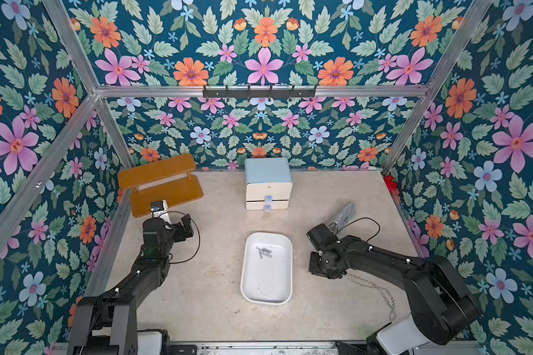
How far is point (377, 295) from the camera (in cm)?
87.2
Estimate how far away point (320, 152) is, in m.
1.190
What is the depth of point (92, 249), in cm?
97.9
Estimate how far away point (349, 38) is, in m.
0.830
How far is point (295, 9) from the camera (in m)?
0.761
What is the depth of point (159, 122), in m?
1.067
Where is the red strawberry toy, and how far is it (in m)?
(391, 185), 1.182 m
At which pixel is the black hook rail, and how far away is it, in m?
(227, 93), 0.933 m
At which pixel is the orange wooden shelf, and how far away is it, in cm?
(189, 188), 116.1 cm
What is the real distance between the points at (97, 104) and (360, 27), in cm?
91.3
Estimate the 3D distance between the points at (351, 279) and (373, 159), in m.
0.592
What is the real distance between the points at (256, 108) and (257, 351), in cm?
83.1
